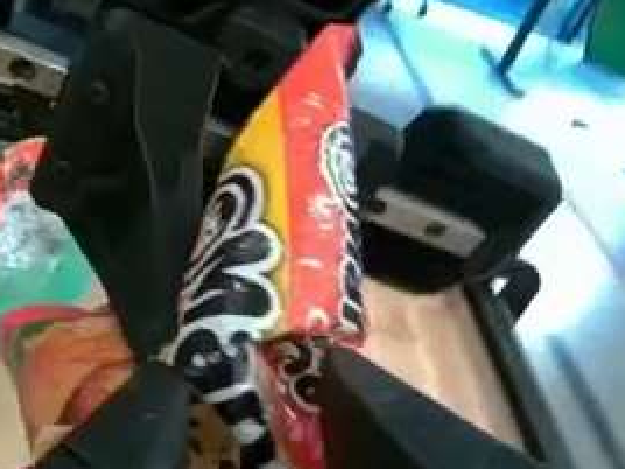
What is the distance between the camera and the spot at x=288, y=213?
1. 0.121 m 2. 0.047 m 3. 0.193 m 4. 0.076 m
1.
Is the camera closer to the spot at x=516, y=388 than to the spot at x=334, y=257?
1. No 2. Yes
1.
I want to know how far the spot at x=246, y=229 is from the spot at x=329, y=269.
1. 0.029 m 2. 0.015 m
2.
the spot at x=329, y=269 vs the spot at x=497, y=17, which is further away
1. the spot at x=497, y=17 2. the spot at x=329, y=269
1.
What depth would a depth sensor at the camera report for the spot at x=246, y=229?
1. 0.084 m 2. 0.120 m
2.
